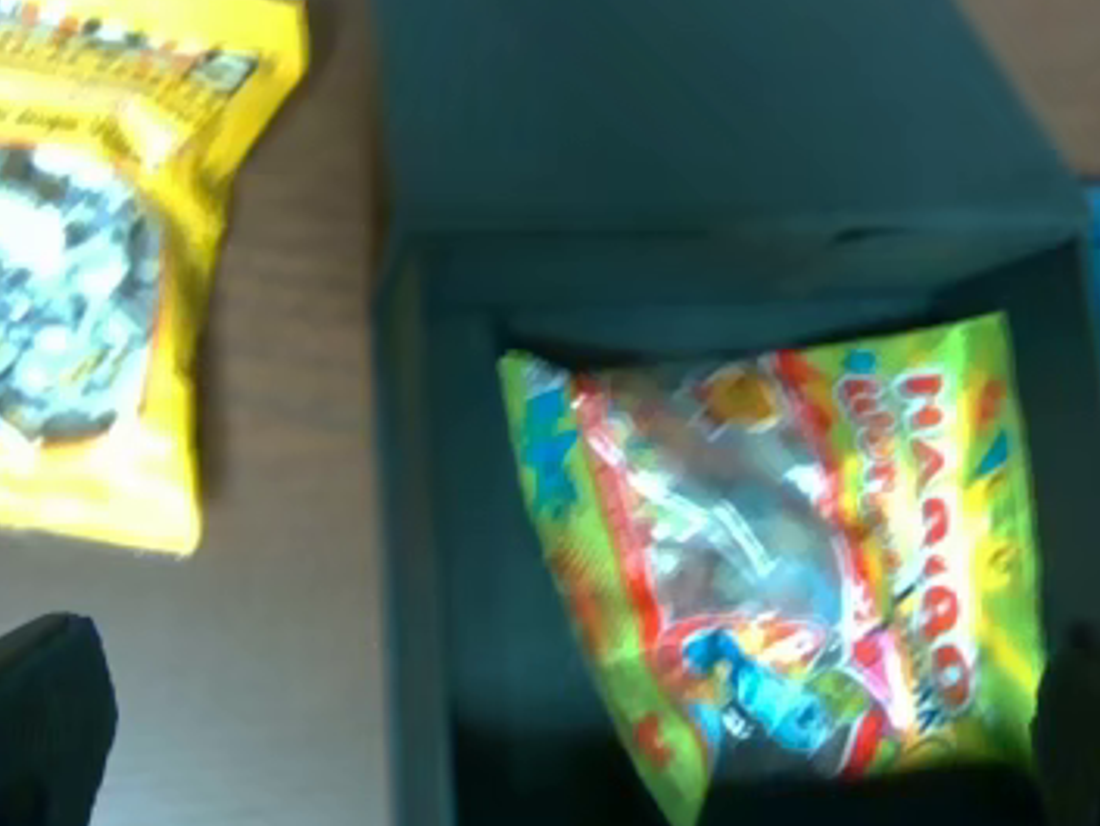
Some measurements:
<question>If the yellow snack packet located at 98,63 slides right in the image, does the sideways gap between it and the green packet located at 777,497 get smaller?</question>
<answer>yes</answer>
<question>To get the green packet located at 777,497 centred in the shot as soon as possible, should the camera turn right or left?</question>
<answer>right</answer>
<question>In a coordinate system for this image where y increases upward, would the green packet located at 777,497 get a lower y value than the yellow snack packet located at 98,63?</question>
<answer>yes</answer>
